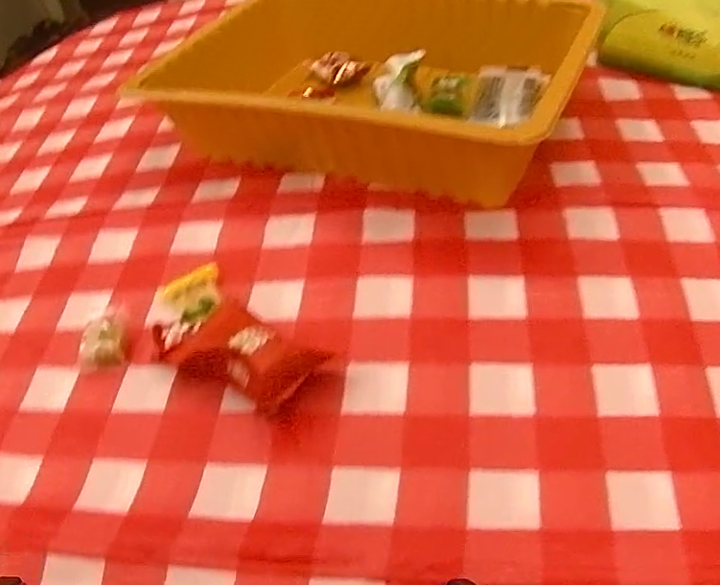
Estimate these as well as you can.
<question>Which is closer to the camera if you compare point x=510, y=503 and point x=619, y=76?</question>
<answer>point x=510, y=503</answer>
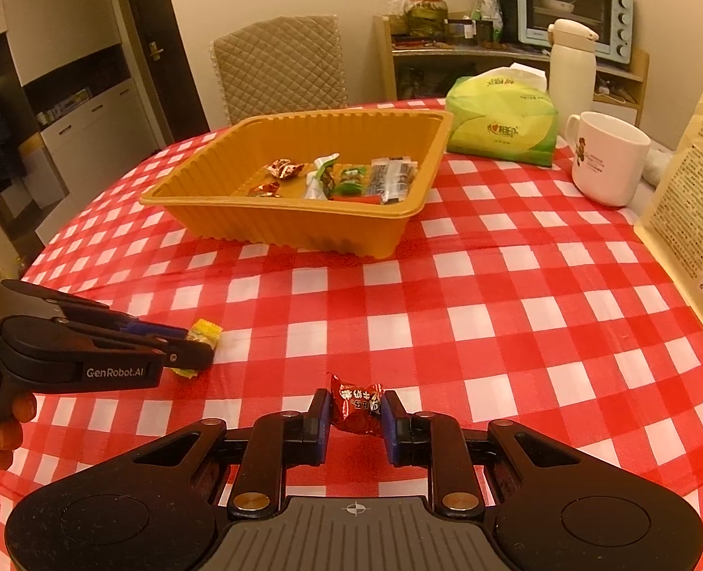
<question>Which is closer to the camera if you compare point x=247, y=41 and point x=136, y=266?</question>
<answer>point x=136, y=266</answer>
